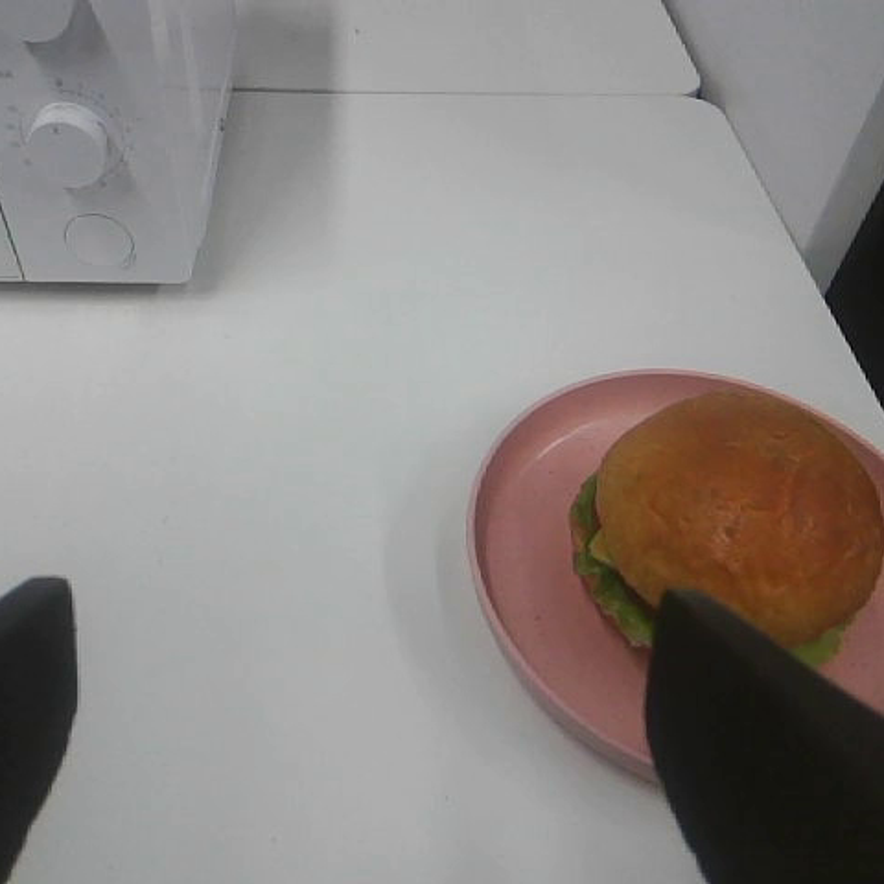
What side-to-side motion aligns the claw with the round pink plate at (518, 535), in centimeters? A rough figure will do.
Maybe 7 centimeters right.
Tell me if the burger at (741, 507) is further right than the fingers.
Yes.
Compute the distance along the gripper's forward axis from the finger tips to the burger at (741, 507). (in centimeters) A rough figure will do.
Roughly 18 centimeters ahead of the tips.
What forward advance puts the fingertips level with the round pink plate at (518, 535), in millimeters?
264 millimeters along the approach axis.
